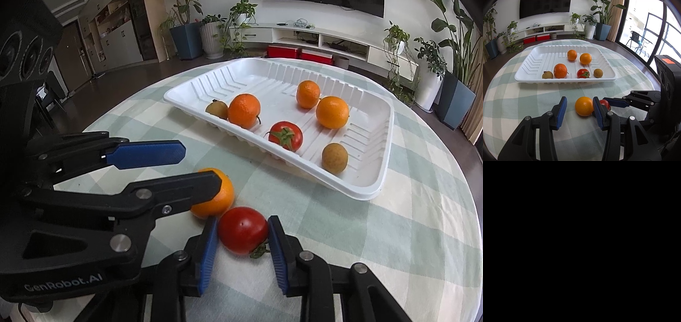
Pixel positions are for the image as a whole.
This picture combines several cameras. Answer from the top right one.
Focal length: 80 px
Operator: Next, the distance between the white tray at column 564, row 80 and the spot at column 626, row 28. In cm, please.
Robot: 304.4 cm.
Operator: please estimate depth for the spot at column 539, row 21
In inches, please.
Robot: 54.0 in.
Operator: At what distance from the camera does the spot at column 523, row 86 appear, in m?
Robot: 0.161 m.
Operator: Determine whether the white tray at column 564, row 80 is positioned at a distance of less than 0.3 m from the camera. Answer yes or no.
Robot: Yes.
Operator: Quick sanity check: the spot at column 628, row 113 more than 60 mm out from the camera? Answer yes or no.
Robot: Yes.
